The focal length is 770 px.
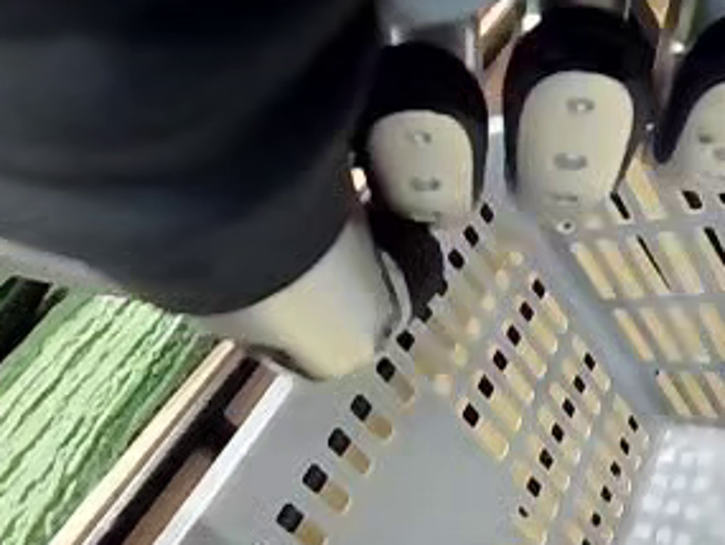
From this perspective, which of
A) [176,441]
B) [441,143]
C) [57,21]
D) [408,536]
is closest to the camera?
[57,21]

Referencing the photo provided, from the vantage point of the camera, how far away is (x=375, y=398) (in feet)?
0.874

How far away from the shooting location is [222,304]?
0.287 ft

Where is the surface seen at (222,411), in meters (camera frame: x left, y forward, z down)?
(0.085, 0.490, 0.086)

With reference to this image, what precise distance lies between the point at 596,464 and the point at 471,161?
28.3cm

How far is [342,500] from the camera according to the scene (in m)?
0.246

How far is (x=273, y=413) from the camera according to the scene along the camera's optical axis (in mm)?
238

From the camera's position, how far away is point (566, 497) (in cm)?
32.9

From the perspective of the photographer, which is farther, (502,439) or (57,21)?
(502,439)

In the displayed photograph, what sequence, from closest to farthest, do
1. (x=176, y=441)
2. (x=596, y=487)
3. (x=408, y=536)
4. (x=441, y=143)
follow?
(x=441, y=143) → (x=408, y=536) → (x=596, y=487) → (x=176, y=441)

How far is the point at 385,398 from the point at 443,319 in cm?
3.6

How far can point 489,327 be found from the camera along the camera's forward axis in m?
0.296

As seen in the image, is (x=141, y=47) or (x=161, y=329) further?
(x=161, y=329)

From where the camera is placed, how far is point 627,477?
361 mm

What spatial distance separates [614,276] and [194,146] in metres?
0.283

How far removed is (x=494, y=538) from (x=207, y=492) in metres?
0.118

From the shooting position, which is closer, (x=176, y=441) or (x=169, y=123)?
(x=169, y=123)

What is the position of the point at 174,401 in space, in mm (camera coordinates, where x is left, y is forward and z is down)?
(114, 487, 78)

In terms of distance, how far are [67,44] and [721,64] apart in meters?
0.075

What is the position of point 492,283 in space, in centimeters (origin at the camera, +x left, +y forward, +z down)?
(-5.2, 29.8, 0.4)

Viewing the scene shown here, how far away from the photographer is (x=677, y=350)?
334 mm

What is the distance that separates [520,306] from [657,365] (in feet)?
0.260

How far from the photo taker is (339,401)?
0.822ft
